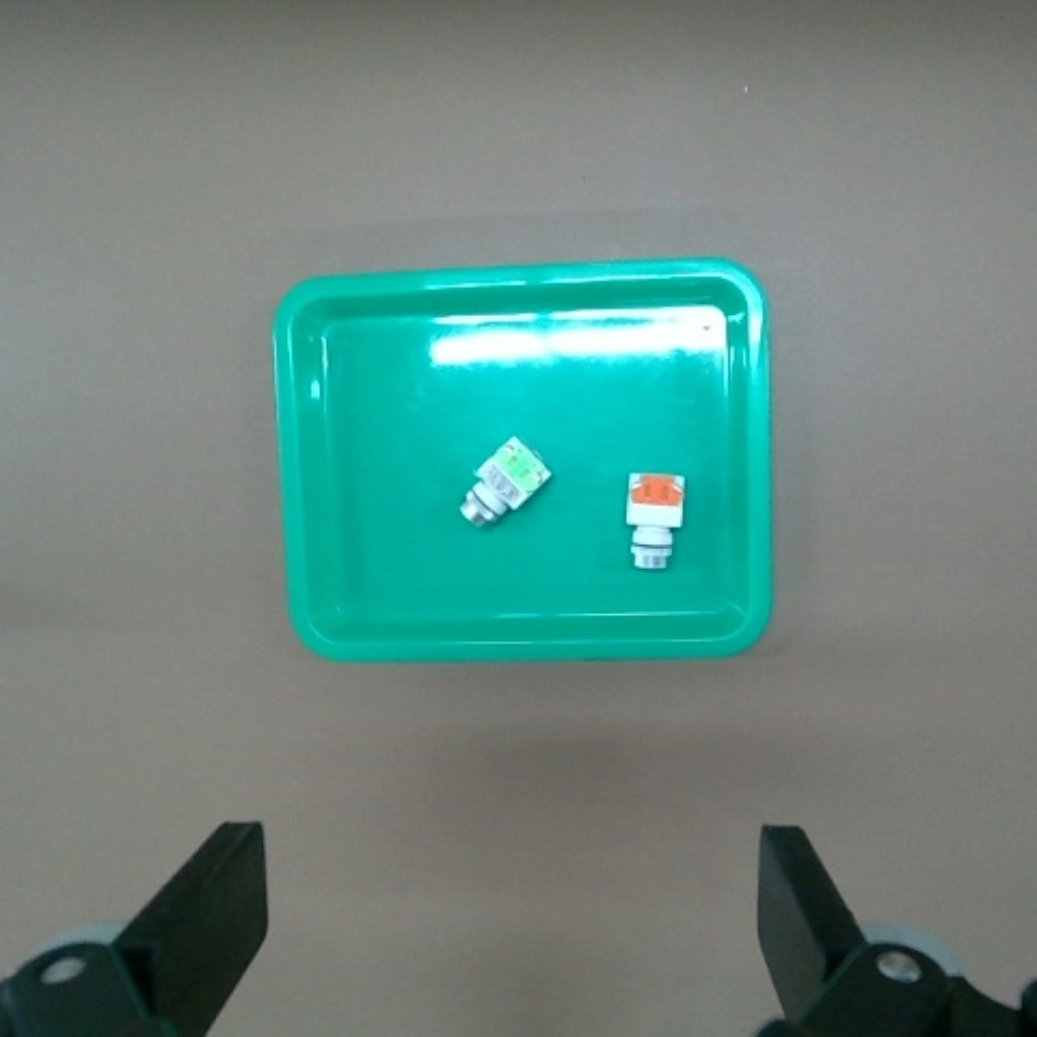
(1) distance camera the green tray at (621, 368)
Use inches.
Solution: About 22.8 inches.
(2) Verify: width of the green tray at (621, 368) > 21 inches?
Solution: No.
